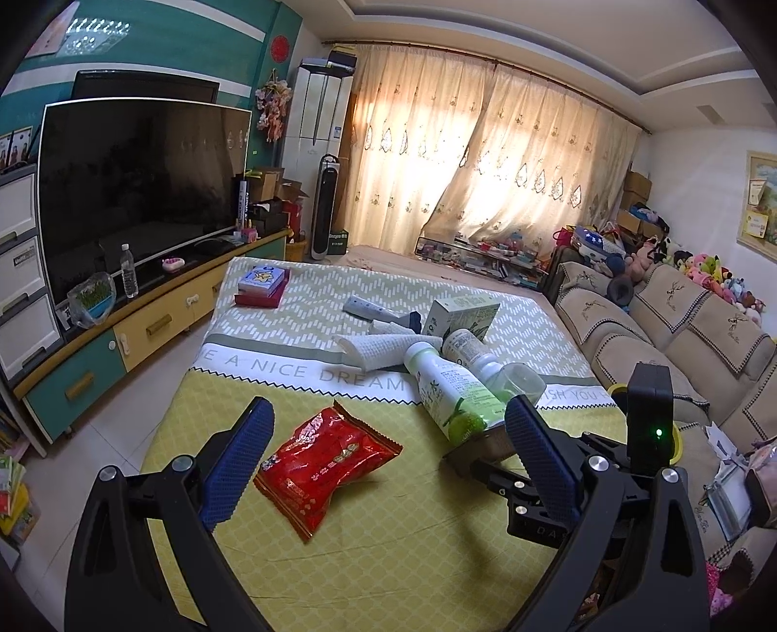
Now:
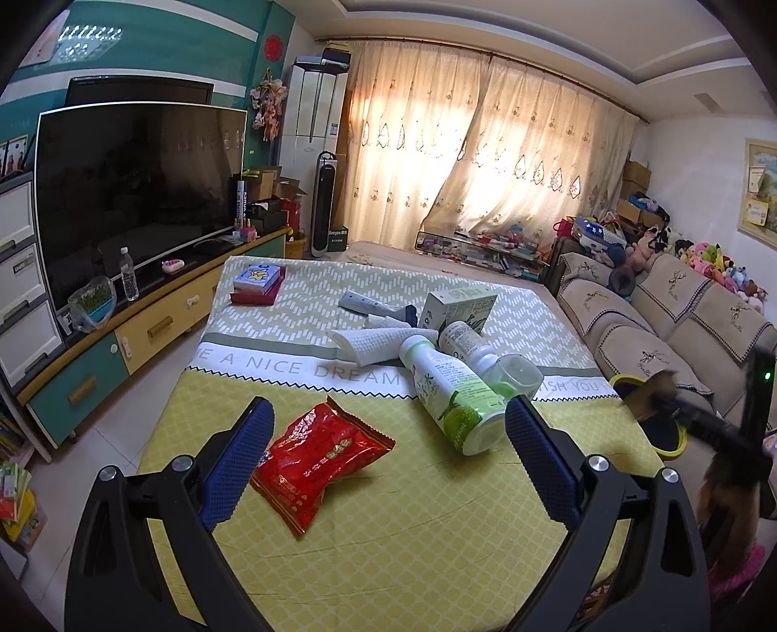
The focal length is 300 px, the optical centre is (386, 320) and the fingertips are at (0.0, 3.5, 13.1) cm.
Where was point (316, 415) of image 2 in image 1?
[323, 420]
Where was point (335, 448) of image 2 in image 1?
[343, 452]
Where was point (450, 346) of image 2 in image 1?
[454, 353]
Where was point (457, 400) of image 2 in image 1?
[462, 407]
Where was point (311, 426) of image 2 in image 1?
[318, 430]
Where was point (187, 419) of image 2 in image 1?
[192, 421]
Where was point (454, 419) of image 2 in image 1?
[459, 425]
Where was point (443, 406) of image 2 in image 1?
[448, 412]
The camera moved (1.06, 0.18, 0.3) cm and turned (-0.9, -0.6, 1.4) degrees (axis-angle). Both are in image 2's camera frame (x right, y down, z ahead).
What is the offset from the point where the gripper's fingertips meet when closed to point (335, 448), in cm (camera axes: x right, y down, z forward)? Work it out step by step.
In image 1: (343, 452)
Lens distortion: small
With the camera's turn undone = (343, 452) rotated by (0.9, 0.6, -1.4) degrees = (350, 447)
Disparity in x = 350 − 335 = 15 px
Pixels from centre = 350 − 386 = -36 px
Depth = (focal length × move right − pixels from centre × move ahead) / disparity = (300 × 1.06 − (-36) × 0.3) / 15 = (318 − (-10.8)) / 15 = 328.8 / 15 = 21.9 cm
Right of the camera ≈ -4.0 cm
Down from the camera ≈ 10.1 cm
Offset = (right, down, depth) − fingertips = (-4.0, 10.1, 21.9) − (0.0, 3.5, 13.1) = (-4.0, 6.6, 8.8) cm
Would closing now pinch that exact spot? no
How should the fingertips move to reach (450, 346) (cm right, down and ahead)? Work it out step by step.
In image 1: (454, 353)
Lens distortion: small
With the camera's turn undone = (454, 353) rotated by (0.9, 0.6, -1.4) degrees = (458, 347)
Disparity in x = 458 − 450 = 8 px, too small to triangulate
Depth ≈ 35.5 cm
Right of the camera ≈ 7.8 cm
Down from the camera ≈ 3.1 cm
Offset = (right, down, depth) − fingertips = (7.8, 3.1, 35.5) − (0.0, 3.5, 13.1) = (7.8, -0.4, 22.4) cm
Would closing now pinch that exact spot? no
